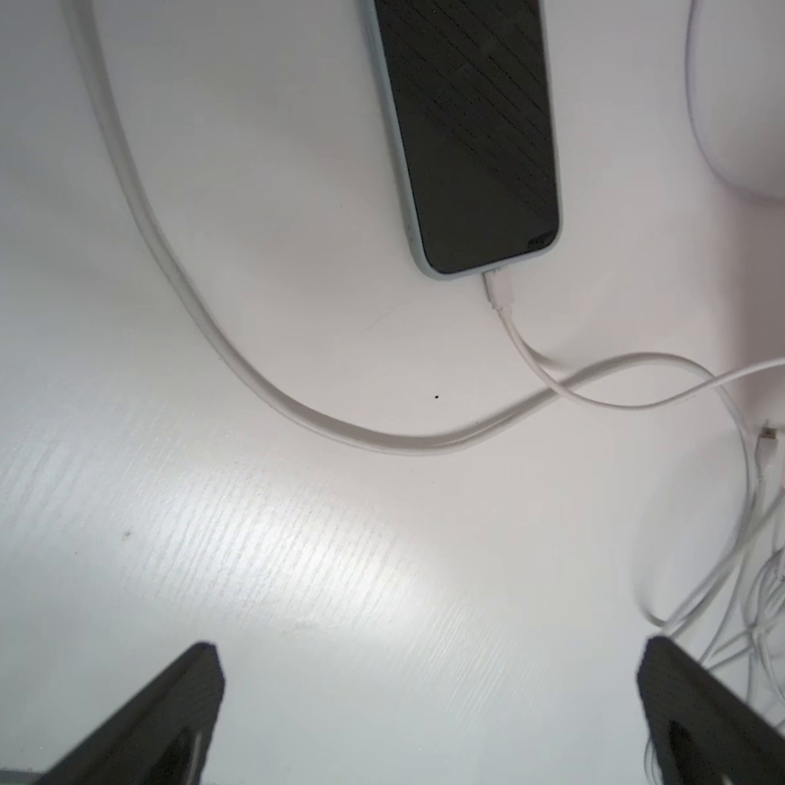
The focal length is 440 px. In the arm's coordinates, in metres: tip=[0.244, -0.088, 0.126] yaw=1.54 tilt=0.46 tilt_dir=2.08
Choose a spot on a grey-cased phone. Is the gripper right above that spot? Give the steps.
Grey-cased phone: at (470, 136)
Where the gripper would land: (334, 462)
Gap right in the image ≈ 0.060 m
Gap up in the image ≈ 0.129 m
Image right, in the arm's axes = (cos(yaw), sin(yaw)) = (cos(1.54), sin(1.54)) = (0.031, 1.000)
Image up, in the arm's axes = (-sin(yaw), cos(yaw)) = (-1.000, 0.031)
Move = gap right × image right + gap up × image up = 0.060 × (0.031, 1.000) + 0.129 × (-1.000, 0.031) = (-0.127, 0.064) m
Goal = tip + move = (0.244, -0.088) + (-0.127, 0.064) = (0.117, -0.024) m
Distance to move = √((-0.127)² + 0.064²) = 0.142 m
Lined up (within 0.02 m)? 0.142 ≥ 0.02, so no
